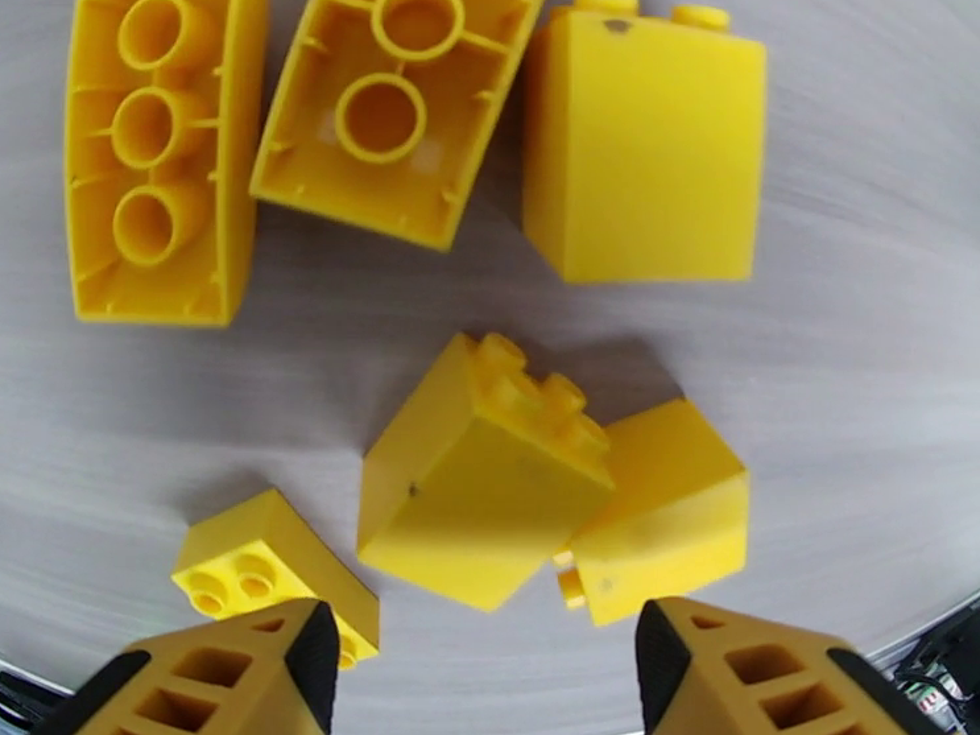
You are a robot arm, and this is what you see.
Query: Suppose one were moved onto the camera's line of sight to the other, both keeping their distances. Which of the tall brick at (x=644, y=141) or the small brick at (x=272, y=573) would do the blocking?
Result: the tall brick
Query: Starting at the long brick at (x=164, y=148) in the picture, which horizontal direction leads toward the square brick at (x=392, y=104), left or right?
Result: right
Query: Looking through the camera, which side of the small brick at (x=272, y=573) does the tilted brick at (x=480, y=473) sit on, left or right?
Result: right
Query: Zoomed in at the bottom of this image and scrolling up, which of the tall brick at (x=644, y=141) or the tilted brick at (x=480, y=473) comes into view first?
Result: the tilted brick
Query: A lid slides in horizontally and hides the tilted brick at (x=480, y=473) only after hiding the long brick at (x=164, y=148). From which side of the image does it enter: right or left?
Result: left
Query: Would the horizontal pixel coordinate of the centre be smaller than that of the tall brick at (x=644, y=141)?
Result: yes
